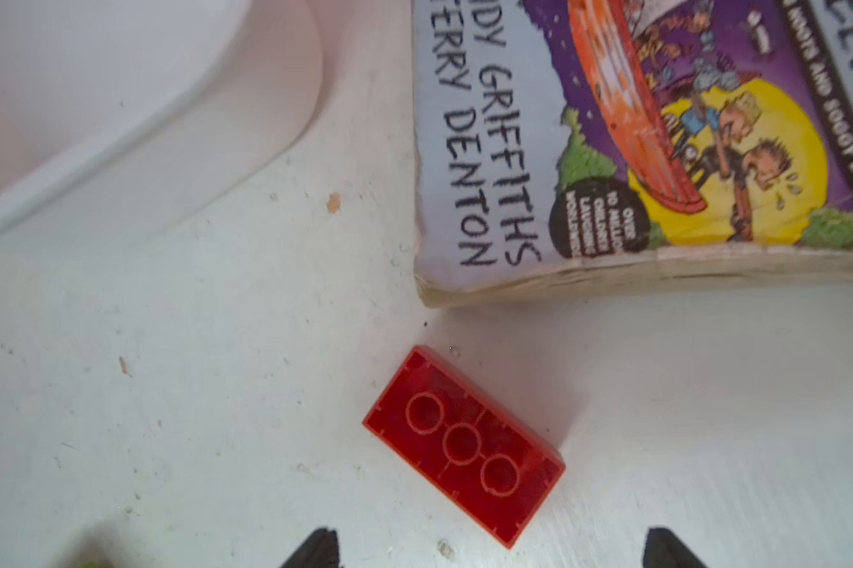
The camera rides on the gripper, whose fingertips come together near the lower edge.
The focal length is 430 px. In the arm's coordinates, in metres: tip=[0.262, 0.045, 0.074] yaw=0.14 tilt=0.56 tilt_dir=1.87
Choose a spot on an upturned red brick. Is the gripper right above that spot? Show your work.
Upturned red brick: at (463, 444)
Where the gripper would land: (498, 477)
Gap right in the picture: about -0.012 m
Gap up in the picture: about 0.010 m
Picture right, in the arm's axes = (cos(yaw), sin(yaw)) = (cos(0.14), sin(0.14)) = (0.990, 0.140)
Picture up, in the arm's axes = (-sin(yaw), cos(yaw)) = (-0.140, 0.990)
Move = gap right * picture right + gap up * picture up = -0.012 * (0.990, 0.140) + 0.010 * (-0.140, 0.990) = (-0.013, 0.008) m
Target = tip + move = (0.262, 0.045) + (-0.013, 0.008) = (0.249, 0.053) m
Distance to move = sqrt((-0.013)^2 + 0.008^2) = 0.015 m
Lined up (within 0.02 m)? 0.015 < 0.02, so yes
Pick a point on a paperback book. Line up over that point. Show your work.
Paperback book: at (724, 95)
Where the gripper would land: (498, 477)
Gap right in the picture: about 0.076 m
Gap up in the picture: about 0.119 m
Picture right, in the arm's axes = (cos(yaw), sin(yaw)) = (cos(0.14), sin(0.14)) = (0.990, 0.140)
Picture up, in the arm's axes = (-sin(yaw), cos(yaw)) = (-0.140, 0.990)
Move = gap right * picture right + gap up * picture up = 0.076 * (0.990, 0.140) + 0.119 * (-0.140, 0.990) = (0.059, 0.128) m
Target = tip + move = (0.262, 0.045) + (0.059, 0.128) = (0.321, 0.173) m
Distance to move = sqrt(0.059^2 + 0.128^2) = 0.141 m
Lined up before the move (within 0.02 m)? 0.141 >= 0.02, so no
